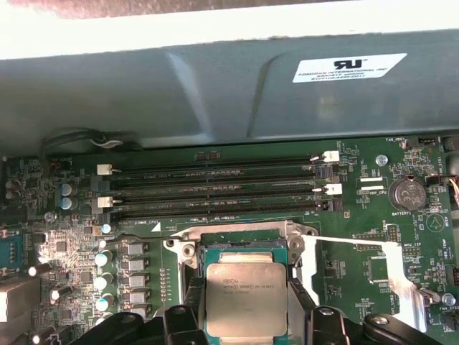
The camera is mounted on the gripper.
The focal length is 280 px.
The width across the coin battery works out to 0.023 m.
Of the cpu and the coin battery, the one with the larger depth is the coin battery.
